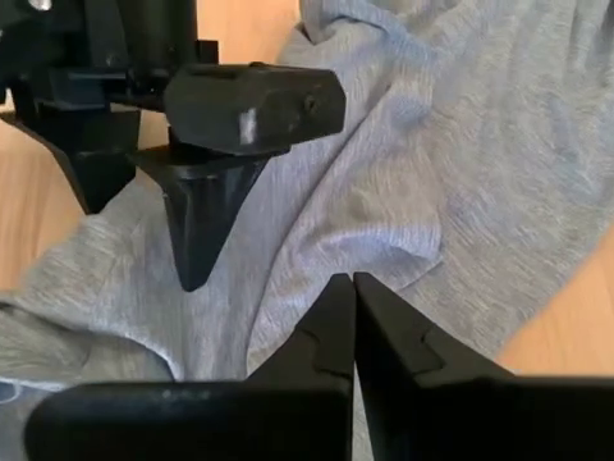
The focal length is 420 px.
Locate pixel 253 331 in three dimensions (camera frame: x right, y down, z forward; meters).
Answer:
(-0.028, 0.053, 0.216)

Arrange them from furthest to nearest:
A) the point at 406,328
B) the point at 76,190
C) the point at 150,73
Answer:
the point at 76,190 → the point at 150,73 → the point at 406,328

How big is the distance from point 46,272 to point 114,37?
10.6cm

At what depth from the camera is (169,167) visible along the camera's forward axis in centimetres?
15.2

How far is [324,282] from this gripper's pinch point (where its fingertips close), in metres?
0.119

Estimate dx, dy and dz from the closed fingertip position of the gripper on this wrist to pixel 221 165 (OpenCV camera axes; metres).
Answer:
(-0.044, -0.044, 0.053)

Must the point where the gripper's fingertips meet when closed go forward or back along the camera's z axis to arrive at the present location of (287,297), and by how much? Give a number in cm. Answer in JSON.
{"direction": "forward", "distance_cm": 11.5}

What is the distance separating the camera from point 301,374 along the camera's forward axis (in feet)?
0.194

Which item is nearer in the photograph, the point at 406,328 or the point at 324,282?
the point at 406,328

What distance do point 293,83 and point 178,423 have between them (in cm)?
10.2

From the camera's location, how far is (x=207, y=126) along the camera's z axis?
12.0 cm

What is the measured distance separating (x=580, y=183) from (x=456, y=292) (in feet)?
0.390

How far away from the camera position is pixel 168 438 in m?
0.035

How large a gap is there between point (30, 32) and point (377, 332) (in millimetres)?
138

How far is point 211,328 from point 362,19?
8.77 inches

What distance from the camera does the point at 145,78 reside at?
157 mm

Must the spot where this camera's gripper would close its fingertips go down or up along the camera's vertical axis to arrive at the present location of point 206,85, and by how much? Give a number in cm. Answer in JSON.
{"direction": "up", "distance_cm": 6.0}

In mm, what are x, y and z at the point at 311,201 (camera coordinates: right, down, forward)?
(3, -16, 239)

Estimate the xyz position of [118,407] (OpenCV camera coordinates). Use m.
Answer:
(-0.016, 0.015, 0.034)

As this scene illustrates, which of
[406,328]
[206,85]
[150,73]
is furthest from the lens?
[150,73]

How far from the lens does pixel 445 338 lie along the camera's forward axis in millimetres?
70

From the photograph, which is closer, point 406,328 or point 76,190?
point 406,328

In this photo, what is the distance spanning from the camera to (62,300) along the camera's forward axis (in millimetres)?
176

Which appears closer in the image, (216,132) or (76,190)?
(216,132)

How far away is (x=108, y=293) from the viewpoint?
18.0cm

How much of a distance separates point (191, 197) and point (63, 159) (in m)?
0.076

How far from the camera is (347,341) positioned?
0.228 feet
